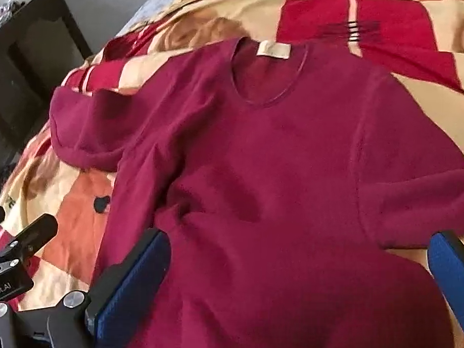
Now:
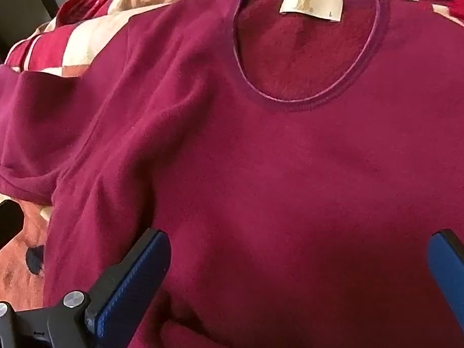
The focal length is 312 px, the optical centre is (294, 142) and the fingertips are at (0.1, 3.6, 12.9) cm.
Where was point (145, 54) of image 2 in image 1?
[179, 81]
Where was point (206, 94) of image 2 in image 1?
[216, 101]
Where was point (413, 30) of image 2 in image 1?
[325, 60]
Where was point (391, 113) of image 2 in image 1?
[310, 105]
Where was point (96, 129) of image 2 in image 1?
[150, 123]
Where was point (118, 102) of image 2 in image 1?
[163, 108]
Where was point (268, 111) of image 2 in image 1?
[250, 109]
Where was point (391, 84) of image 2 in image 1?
[311, 90]
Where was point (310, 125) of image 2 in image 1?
[270, 114]
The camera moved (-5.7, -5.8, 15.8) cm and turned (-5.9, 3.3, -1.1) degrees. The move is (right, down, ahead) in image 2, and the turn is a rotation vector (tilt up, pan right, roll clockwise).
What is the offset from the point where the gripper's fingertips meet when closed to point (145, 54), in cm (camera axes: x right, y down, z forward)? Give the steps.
Same point in image 1: (179, 81)
Lens distortion: too large to triangulate
Depth ≈ 22.9 cm
Right of the camera ≈ -12.3 cm
Down from the camera ≈ -7.2 cm
From the fingertips = (right, down, depth) - fingertips = (-12.3, -7.2, 22.9) - (0.1, 3.6, 12.9) = (-12.4, -10.8, 10.0) cm
Is that point where the fingertips would close? no
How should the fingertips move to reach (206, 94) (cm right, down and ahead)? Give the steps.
Same point in image 1: (216, 101)
Lens distortion: small
With the camera's turn undone = (216, 101) rotated by (5.9, -3.3, 1.1) degrees = (196, 65)
Parallax in y = 65 - 94 = -29 px
Pixels from centre = 65 - 142 = -77 px
Depth = (focal length · move down - pixels from centre · move ahead) / parallax = (312 · (-5.8) - (-77) · 15.8) / (-29) = (-1809.6 - (-1216.6)) / (-29) = -593 / (-29) = 20.4 cm
Right of the camera ≈ -5.9 cm
Down from the camera ≈ -3.3 cm
From the fingertips = (right, down, depth) - fingertips = (-5.9, -3.3, 20.4) - (0.1, 3.6, 12.9) = (-6.0, -6.9, 7.5) cm
Is that point where the fingertips would close? no
